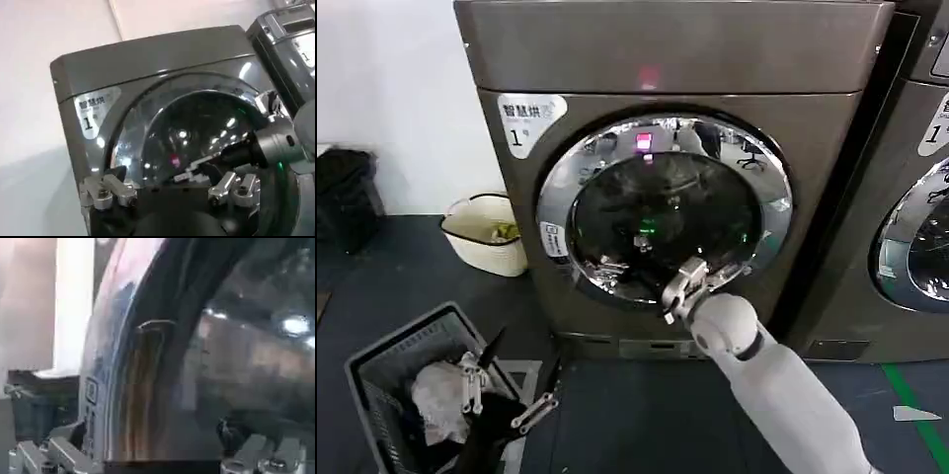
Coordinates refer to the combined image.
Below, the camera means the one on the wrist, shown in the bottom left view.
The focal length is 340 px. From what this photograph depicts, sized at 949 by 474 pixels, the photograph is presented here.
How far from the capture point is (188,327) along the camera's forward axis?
28.1 centimetres

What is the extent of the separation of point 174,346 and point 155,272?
7.2 cm

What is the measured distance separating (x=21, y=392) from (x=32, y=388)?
0.078 metres

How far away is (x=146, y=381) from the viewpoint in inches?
10.82

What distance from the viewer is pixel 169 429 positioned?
306 millimetres

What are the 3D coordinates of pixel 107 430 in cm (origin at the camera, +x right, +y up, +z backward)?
(-4.0, -5.9, -27.0)

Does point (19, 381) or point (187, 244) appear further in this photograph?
point (19, 381)

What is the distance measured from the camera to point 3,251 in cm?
143.5

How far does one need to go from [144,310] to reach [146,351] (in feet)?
0.113

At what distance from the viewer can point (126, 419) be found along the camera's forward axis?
0.903 feet

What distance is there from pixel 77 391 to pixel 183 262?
1372mm

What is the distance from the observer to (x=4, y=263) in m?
1.465

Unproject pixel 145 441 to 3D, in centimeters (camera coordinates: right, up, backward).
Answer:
(-1.1, -7.1, -29.1)

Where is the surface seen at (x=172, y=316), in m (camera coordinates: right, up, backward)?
(0.011, 0.031, -0.263)

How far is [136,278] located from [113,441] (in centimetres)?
12.8

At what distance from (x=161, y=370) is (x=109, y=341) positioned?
0.166 feet

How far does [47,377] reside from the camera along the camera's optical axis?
62.71 inches

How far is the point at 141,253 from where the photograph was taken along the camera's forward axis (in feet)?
0.760

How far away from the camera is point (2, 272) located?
4.832 ft

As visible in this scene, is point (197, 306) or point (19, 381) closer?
point (197, 306)
